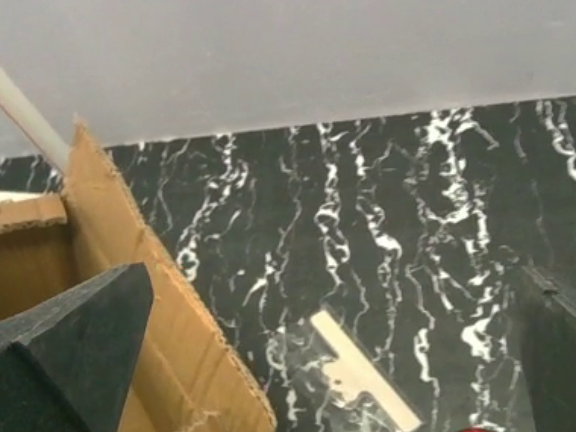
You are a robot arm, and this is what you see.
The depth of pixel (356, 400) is 609 mm.
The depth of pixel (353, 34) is 689 mm.
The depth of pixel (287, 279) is 694 mm.
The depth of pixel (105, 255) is 519 mm.
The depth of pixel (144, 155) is 832 mm.
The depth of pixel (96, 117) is 816 mm.
